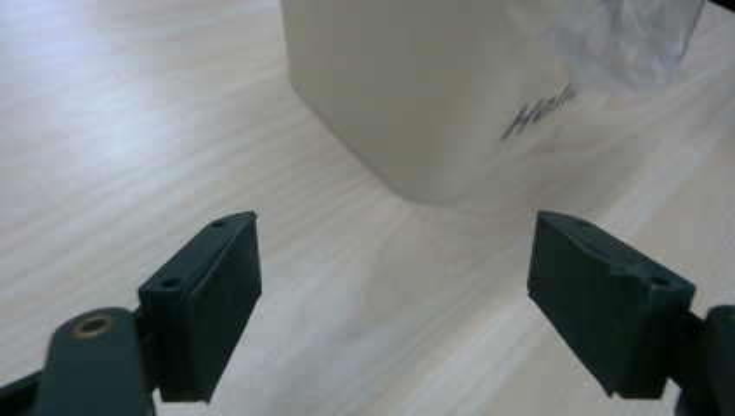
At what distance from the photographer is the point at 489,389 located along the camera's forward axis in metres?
0.15

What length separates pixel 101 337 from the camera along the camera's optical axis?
0.06 meters

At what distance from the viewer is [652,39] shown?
0.14 m

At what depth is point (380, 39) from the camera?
0.15 metres

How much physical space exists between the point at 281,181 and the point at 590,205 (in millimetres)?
172

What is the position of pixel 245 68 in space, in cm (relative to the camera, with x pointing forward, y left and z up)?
(24.7, 8.1, 9.2)

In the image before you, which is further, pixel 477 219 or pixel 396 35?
pixel 477 219

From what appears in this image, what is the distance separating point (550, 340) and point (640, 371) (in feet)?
0.35

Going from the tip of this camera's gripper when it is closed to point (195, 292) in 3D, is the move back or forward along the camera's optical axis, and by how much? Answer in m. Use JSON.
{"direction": "back", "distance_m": 0.047}

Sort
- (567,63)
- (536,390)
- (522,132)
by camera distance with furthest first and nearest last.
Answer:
(522,132)
(536,390)
(567,63)

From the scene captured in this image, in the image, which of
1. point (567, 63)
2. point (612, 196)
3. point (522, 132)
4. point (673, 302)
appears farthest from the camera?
point (612, 196)

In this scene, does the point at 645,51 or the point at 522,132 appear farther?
the point at 522,132

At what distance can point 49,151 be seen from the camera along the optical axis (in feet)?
0.62

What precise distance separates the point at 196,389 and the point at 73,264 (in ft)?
0.43

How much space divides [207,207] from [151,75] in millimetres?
112

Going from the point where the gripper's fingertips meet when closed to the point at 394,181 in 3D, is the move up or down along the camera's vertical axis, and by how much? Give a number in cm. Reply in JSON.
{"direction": "up", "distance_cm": 2.2}

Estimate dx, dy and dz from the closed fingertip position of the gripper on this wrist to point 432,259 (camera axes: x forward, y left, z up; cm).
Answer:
(6.7, -2.1, -1.7)

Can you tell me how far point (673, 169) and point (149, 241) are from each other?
30.5 centimetres

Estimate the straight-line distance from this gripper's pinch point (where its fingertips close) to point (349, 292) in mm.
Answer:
62

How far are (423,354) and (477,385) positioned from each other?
0.078 ft

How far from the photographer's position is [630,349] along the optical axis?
2.62 inches

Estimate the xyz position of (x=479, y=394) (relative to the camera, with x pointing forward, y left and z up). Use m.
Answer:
(0.148, -0.044, -0.073)

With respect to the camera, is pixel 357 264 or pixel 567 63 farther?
pixel 357 264

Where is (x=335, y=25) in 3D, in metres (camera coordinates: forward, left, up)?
(0.169, 0.014, 0.082)

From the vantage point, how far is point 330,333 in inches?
6.07

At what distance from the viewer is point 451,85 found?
139 mm

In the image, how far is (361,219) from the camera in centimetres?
18.9
